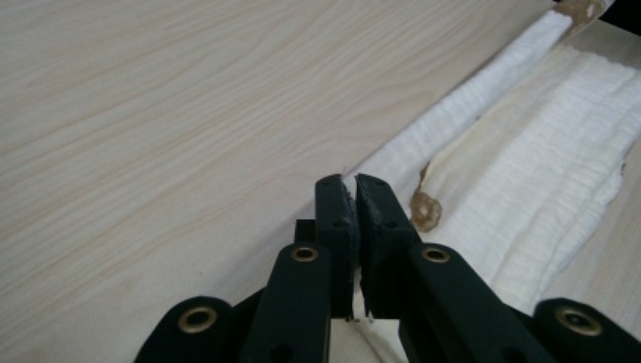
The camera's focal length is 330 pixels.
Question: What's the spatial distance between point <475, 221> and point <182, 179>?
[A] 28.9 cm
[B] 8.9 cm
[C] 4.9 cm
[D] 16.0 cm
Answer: [D] 16.0 cm

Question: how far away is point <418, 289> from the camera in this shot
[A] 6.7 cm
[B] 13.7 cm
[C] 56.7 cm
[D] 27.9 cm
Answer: [A] 6.7 cm

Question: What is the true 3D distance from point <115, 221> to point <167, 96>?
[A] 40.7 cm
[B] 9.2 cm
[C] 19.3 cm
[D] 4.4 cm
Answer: [B] 9.2 cm

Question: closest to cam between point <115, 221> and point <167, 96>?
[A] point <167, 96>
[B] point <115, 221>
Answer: [B] point <115, 221>

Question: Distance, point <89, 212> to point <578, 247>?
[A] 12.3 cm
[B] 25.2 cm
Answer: [B] 25.2 cm

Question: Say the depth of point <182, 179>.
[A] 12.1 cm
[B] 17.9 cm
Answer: [B] 17.9 cm

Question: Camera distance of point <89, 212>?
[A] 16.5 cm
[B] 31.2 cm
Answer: [A] 16.5 cm

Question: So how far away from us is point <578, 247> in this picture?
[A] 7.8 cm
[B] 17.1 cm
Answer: [B] 17.1 cm

